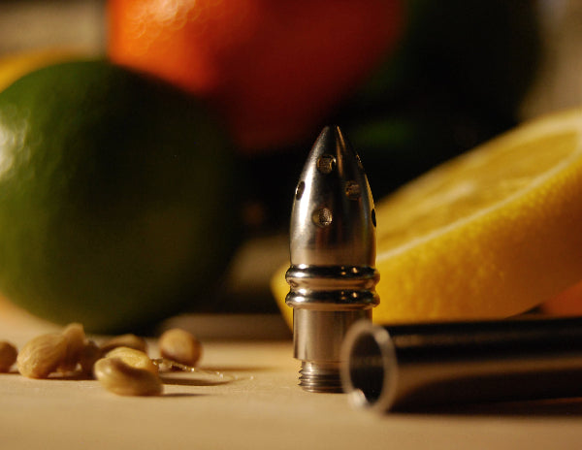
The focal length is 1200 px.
What's the span of the metal nozzle tip at (331,256) along its longest direction?
[A] 4 cm
[B] 8 cm
A

I want to know how far the threaded metal base at (320,376) is from the camera.
[A] 17 cm
[B] 31 cm
A

Would you mind estimating how wide the metal nozzle tip at (331,256) is, in centimetres? No need to be exact.
1 cm.

How far is the seed at (126,378) from where the picture was taken?
[A] 16 cm
[B] 25 cm
A

